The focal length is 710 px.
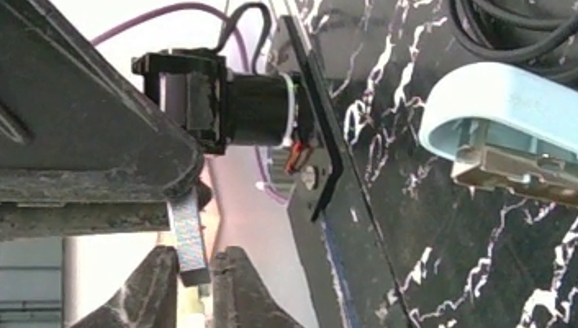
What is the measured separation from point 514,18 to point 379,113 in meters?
0.158

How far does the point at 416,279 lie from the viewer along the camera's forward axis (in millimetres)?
416

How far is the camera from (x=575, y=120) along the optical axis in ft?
0.564

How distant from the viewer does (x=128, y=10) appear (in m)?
0.878

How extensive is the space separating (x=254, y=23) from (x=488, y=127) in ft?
2.023

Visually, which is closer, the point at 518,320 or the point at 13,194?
the point at 13,194

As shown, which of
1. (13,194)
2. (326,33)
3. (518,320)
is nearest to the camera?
(13,194)

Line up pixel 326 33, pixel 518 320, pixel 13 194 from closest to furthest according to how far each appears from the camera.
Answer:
pixel 13 194, pixel 518 320, pixel 326 33

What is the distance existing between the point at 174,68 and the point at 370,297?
22.6cm

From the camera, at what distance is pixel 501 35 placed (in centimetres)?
34.5

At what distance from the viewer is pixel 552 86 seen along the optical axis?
174 millimetres

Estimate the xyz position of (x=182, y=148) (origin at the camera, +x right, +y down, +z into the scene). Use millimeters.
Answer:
(-22, -3, 143)

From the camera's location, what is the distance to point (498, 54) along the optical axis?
12.57 inches

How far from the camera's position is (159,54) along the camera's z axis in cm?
53.7

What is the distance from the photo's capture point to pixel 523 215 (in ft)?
1.075

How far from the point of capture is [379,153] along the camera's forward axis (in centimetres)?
46.8

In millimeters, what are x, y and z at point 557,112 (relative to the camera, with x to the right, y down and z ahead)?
(62, -12, 171)

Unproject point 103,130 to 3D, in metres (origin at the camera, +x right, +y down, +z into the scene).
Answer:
(-0.038, -0.007, 0.143)

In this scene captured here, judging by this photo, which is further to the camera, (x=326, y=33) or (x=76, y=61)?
(x=326, y=33)

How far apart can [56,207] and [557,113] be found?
0.384 feet

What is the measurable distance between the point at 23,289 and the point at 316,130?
2.295m

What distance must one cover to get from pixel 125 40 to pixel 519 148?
31.47 inches
